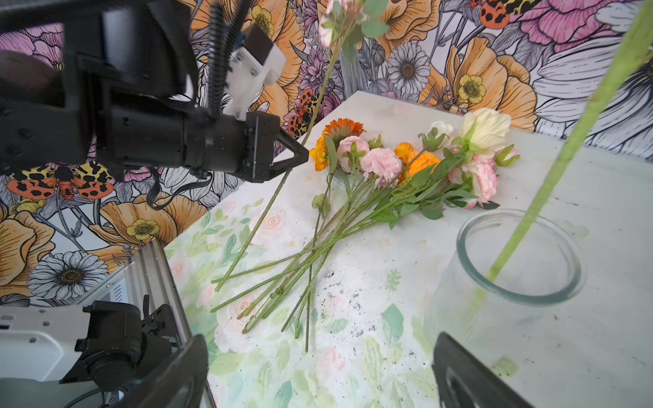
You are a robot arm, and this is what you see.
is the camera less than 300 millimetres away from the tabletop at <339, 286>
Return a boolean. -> false
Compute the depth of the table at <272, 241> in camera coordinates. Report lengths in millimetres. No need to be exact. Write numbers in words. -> four hundred seventy-seven millimetres
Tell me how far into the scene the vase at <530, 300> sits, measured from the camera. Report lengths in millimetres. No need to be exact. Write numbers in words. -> one hundred thirty-four millimetres
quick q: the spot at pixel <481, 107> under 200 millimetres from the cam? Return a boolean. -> false
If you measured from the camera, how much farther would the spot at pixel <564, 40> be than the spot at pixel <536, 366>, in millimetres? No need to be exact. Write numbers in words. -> one hundred four millimetres
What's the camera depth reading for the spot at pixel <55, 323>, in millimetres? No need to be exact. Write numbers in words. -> two hundred fifty-two millimetres
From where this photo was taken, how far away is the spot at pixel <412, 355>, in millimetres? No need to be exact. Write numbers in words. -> three hundred millimetres
